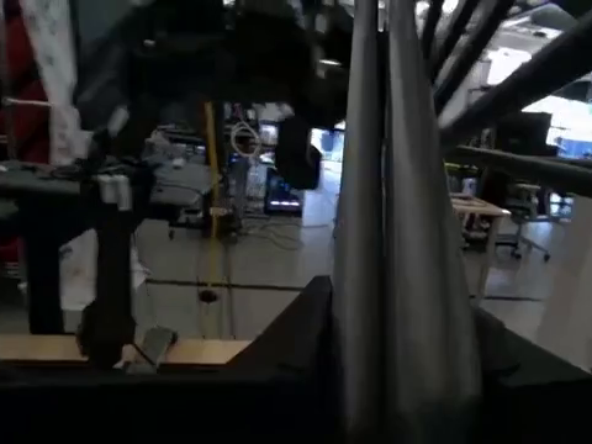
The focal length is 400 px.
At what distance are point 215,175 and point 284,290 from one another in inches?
71.11

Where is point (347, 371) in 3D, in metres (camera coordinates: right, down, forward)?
(0.009, 0.026, 0.068)

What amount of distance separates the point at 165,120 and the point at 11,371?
616 millimetres

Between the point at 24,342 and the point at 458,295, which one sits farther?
the point at 24,342

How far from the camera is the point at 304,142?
0.279 meters

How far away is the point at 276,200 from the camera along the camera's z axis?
170.77 inches

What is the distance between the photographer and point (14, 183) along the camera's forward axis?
3.394 feet

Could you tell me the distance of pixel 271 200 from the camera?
432.1cm

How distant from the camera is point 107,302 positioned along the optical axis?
2.255 ft

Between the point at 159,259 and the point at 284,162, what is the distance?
3105mm

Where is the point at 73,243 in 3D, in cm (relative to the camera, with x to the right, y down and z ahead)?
(-57.0, 5.6, 108.4)

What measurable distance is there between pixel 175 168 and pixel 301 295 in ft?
4.321

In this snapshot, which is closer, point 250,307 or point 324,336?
point 324,336

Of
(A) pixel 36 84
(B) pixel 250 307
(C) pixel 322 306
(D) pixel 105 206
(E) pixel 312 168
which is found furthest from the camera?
(B) pixel 250 307

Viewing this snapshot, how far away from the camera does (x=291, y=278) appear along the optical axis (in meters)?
3.197

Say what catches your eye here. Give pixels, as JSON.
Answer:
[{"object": "grey post", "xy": [390, 222]}]

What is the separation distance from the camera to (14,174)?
3.708 ft

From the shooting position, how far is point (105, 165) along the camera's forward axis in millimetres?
577
